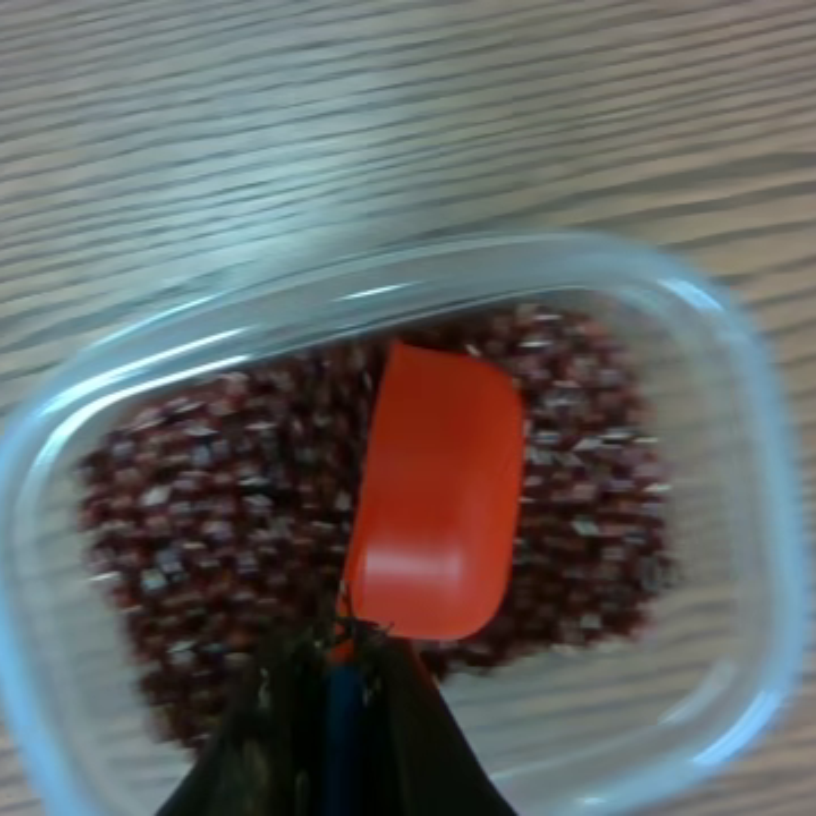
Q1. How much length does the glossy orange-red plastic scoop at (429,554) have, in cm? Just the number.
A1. 6

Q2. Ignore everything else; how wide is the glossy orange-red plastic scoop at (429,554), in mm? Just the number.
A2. 32

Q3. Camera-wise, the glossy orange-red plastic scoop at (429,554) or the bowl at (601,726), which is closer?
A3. glossy orange-red plastic scoop

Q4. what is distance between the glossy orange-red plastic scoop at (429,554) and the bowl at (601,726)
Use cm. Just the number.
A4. 12

